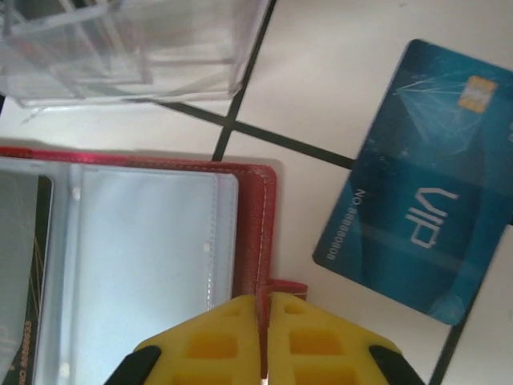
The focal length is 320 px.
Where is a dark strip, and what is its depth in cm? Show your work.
Position in the image: (337, 160)
Endpoints: (234, 125), (352, 164)
Apparent span = √((352 − 234)² + (164 − 125)²) = 124 px
True span ≈ 4.5 cm
Depth = focal length × true span ÷ apparent span = 320 × 4.5 ÷ 124 = 11.6 cm
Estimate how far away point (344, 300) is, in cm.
11.3
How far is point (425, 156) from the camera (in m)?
0.108
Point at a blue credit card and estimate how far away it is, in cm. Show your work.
Position in the image: (421, 216)
Endpoints: (385, 294), (489, 64)
Apparent span = √((489 − 385)² + (294 − 64)²) = 252 px
True span ≈ 8.5 cm
Depth = focal length × true span ÷ apparent span = 320 × 8.5 ÷ 252 = 10.8 cm
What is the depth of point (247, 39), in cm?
11.7
